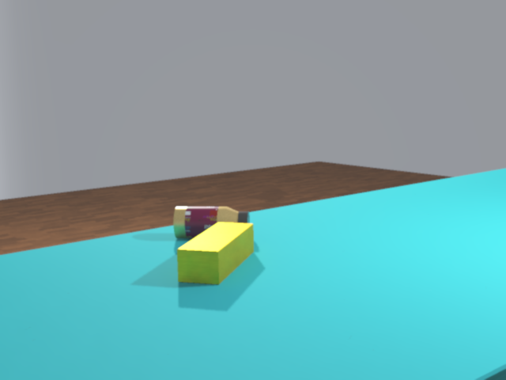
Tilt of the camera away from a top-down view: 81°
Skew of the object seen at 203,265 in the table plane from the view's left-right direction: 74°
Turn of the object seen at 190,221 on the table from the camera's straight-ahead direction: 84°
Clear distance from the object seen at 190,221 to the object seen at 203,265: 4.4 cm
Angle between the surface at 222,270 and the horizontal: 90°
